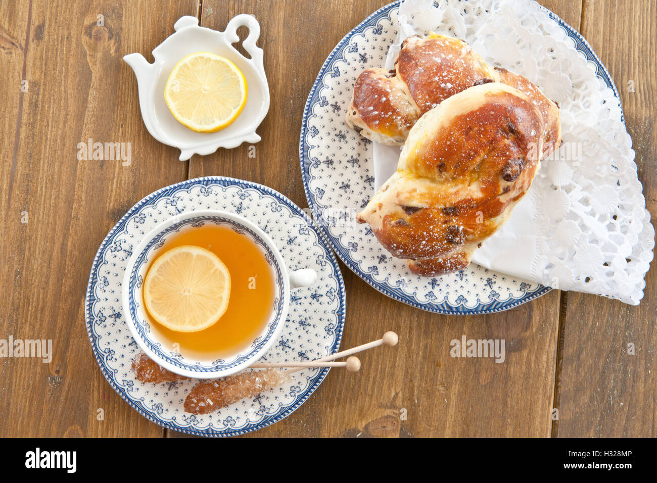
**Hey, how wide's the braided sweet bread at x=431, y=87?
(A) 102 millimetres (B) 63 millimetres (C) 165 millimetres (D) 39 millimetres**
B

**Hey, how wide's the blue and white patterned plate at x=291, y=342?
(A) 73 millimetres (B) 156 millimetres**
B

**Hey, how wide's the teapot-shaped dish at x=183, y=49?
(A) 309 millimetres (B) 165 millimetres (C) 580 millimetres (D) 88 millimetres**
D

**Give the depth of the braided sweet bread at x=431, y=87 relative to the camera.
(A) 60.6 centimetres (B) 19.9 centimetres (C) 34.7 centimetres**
C

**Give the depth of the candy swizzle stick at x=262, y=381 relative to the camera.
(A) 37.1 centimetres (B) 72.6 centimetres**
A

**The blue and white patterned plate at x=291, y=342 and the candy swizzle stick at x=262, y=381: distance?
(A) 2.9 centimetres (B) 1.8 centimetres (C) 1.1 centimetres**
A

